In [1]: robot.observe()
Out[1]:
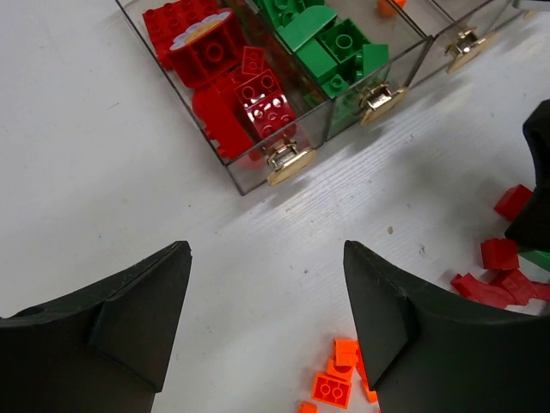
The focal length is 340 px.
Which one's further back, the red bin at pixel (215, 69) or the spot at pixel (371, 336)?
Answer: the red bin at pixel (215, 69)
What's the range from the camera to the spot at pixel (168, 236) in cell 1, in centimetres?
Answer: approximately 26cm
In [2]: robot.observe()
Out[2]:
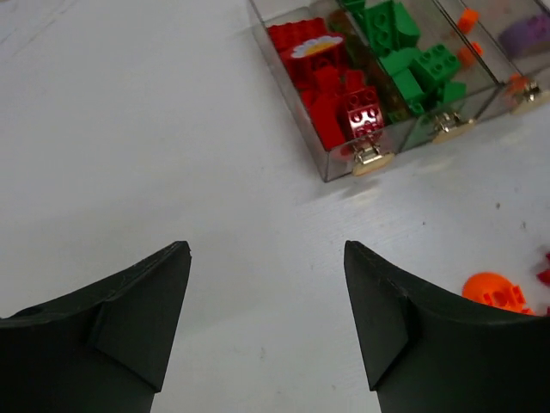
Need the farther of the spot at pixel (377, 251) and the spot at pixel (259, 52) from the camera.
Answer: the spot at pixel (259, 52)
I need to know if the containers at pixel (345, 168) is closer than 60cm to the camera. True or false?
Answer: true
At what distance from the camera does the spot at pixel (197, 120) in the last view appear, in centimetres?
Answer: approximately 37cm
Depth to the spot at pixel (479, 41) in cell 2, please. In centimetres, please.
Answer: approximately 37cm
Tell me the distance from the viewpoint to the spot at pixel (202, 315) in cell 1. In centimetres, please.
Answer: approximately 24cm
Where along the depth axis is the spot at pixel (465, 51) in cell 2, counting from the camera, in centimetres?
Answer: approximately 30cm
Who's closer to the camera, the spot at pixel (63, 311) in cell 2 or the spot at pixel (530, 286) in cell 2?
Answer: the spot at pixel (63, 311) in cell 2
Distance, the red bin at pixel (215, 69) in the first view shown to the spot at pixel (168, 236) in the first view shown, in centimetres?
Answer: approximately 13cm
